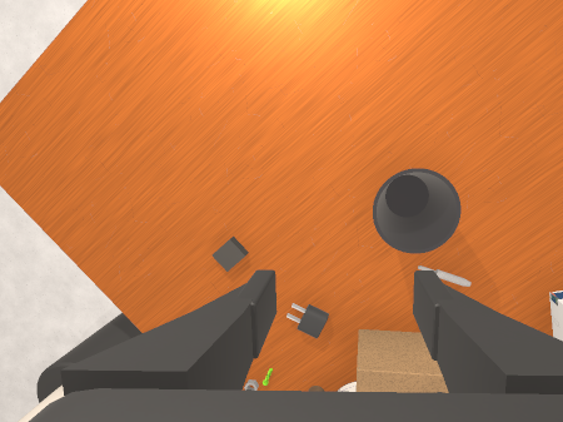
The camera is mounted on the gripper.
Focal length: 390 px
Please estimate how far the box located at [395, 363] lies ahead of the gripper tips along its pointing axis. [inches] Format: JSON

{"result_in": 6.6}

Is the block located at [230, 253] leftward or rightward of the gripper? Format: JSON

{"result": "left"}

which way to nudge the arm for the plug located at [448, 277], left or right
Format: JSON

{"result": "right"}

I need the approach-axis distance from the fingertips to the plug located at [448, 277]. [inches] Format: JSON

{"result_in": 8.4}

Looking at the image, does the box located at [395, 363] sit to the right of the end effector? Format: JSON

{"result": true}

